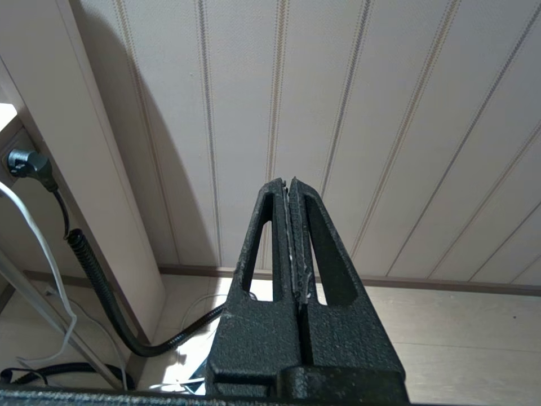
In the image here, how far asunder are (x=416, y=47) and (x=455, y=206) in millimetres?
413

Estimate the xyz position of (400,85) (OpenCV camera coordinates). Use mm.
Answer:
(215, -195, 611)

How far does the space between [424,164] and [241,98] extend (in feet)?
1.280

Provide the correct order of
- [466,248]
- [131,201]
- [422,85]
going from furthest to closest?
1. [466,248]
2. [131,201]
3. [422,85]

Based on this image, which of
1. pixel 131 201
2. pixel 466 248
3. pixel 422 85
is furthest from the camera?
pixel 466 248

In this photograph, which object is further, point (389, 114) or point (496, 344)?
point (496, 344)

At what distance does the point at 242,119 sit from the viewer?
688mm

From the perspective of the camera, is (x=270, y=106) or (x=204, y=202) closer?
(x=270, y=106)

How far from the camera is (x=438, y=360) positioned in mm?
973

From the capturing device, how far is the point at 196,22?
0.548 m

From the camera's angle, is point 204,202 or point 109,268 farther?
point 204,202

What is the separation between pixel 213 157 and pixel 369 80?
0.345 meters

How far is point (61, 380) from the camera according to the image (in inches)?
35.26

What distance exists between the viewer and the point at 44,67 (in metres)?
0.438

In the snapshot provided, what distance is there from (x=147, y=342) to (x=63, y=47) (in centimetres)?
73.3

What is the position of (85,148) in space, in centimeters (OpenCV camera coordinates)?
(-29.5, -8.7, 55.9)

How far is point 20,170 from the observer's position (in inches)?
15.78

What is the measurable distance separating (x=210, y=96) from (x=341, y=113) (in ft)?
0.783

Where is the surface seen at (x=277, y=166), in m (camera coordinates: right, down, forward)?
(0.012, -0.078, 0.777)

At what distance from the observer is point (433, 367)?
959mm

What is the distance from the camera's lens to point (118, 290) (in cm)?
72.9

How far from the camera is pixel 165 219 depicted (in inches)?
37.10

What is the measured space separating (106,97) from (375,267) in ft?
2.675
